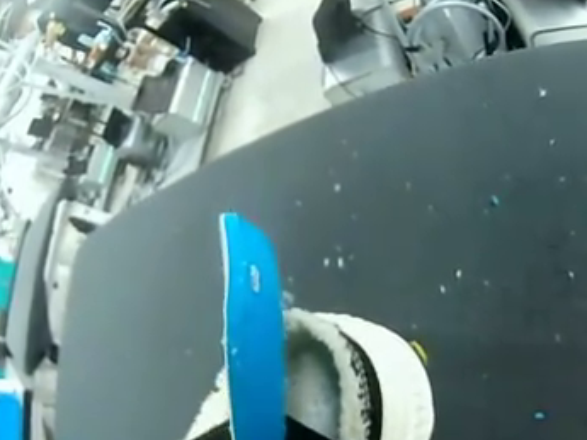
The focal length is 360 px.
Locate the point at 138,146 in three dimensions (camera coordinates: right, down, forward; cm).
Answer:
(-97.0, -50.7, 213.7)

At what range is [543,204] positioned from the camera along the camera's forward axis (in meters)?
0.124

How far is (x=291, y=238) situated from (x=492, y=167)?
11.9 cm

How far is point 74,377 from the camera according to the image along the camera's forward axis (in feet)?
1.351

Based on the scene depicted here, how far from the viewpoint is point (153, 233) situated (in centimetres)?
34.4

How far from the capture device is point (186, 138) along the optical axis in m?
1.963

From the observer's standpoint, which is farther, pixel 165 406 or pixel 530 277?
pixel 165 406

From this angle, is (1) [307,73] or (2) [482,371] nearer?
(2) [482,371]

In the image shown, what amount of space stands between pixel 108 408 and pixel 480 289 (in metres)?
0.372

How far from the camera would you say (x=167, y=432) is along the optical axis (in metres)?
0.228

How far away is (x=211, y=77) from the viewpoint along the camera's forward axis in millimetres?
2005

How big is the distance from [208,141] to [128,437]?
5.882ft

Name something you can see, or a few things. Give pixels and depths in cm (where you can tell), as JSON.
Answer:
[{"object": "shoe", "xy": [370, 388]}, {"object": "insole", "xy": [247, 369], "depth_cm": 8.5}]

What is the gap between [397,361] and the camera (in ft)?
0.412

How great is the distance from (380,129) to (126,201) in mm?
2627

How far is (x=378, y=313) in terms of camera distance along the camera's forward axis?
0.157 meters

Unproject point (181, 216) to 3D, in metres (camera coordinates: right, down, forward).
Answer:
(-0.100, -0.005, 0.314)

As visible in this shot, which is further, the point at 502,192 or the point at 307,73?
the point at 307,73
